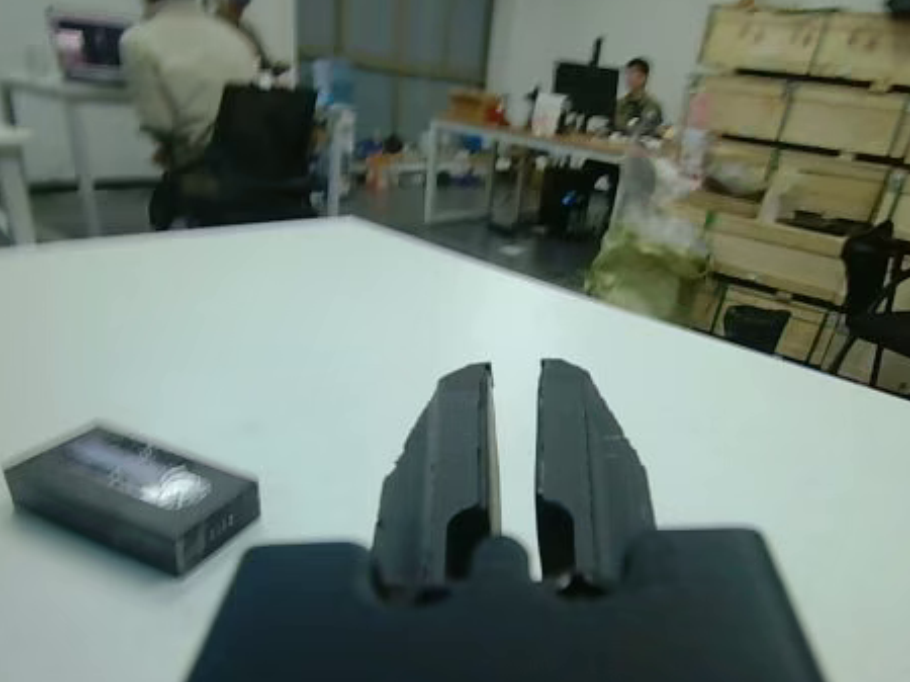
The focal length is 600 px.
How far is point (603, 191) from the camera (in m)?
4.08
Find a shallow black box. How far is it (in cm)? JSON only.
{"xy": [146, 500], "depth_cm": 29.2}
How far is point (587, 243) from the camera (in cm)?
413.1
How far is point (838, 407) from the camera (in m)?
0.55
